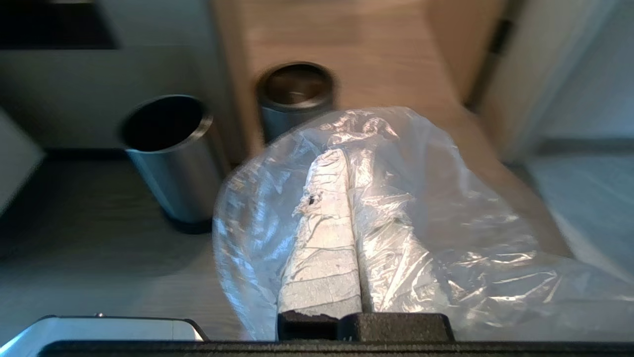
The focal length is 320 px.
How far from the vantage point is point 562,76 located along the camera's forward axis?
0.78 metres

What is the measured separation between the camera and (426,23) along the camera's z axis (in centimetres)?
163.6

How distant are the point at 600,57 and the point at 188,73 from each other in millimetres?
1008

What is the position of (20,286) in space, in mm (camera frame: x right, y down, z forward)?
(-744, 261, 793)

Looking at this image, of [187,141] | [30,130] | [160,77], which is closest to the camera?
[187,141]

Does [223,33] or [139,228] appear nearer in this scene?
[223,33]

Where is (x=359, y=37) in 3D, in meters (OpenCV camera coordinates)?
(0.208, -0.708, 1.553)

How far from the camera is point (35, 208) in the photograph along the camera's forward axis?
0.94 metres

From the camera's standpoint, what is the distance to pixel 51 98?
0.85 meters

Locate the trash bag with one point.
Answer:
(421,238)

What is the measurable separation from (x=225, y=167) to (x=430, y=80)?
0.93m

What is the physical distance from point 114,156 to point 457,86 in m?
1.27

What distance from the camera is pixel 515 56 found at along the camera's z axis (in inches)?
36.78

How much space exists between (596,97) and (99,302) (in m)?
1.42

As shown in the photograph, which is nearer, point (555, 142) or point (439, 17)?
point (555, 142)

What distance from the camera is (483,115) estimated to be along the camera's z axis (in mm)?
1124

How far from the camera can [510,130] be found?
0.96m

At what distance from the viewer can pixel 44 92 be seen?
840 mm
